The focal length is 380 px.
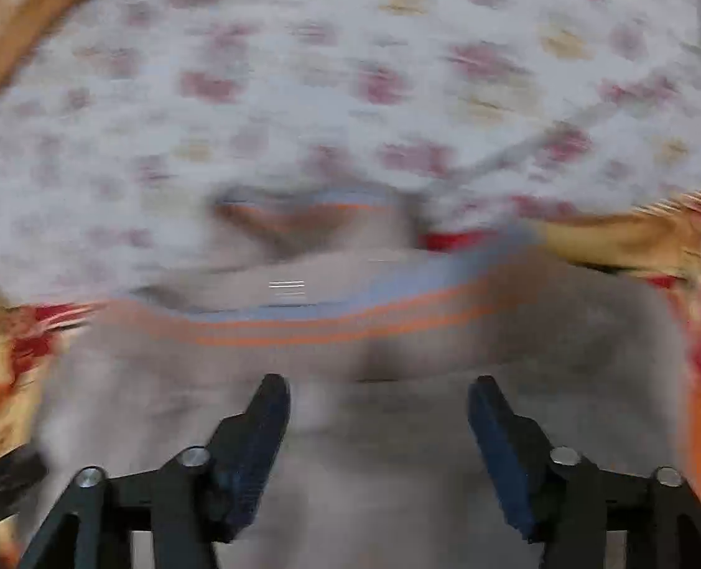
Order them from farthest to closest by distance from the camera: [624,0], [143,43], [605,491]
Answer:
1. [143,43]
2. [624,0]
3. [605,491]

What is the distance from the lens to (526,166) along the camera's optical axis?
0.200 m

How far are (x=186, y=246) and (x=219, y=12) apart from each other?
186 millimetres

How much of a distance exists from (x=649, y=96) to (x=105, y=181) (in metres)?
0.415

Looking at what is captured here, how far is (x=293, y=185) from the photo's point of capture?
232 millimetres

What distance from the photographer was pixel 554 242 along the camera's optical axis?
0.209 metres

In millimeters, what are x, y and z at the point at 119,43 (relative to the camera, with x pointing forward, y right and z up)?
(236, -203, 205)

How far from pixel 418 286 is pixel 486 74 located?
0.415 feet

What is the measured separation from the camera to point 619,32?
145mm

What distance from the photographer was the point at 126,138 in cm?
26.2

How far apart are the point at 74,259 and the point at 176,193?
0.186 meters

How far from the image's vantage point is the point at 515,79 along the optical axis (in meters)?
0.178

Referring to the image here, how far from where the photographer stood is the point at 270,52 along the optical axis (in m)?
0.213

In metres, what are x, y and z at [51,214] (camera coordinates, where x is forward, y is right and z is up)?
(0.322, -0.331, 0.075)

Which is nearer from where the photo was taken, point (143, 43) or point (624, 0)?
point (624, 0)

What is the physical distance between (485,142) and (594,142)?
68 mm

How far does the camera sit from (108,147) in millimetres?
271

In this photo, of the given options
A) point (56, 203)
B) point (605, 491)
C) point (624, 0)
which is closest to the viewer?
point (605, 491)

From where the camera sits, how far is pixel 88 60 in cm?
24.5

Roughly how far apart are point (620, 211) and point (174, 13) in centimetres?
35.8

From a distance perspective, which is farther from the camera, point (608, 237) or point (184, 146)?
point (184, 146)

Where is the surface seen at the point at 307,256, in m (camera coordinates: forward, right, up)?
(0.222, -0.025, 0.016)

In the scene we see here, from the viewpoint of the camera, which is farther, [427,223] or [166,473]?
[427,223]
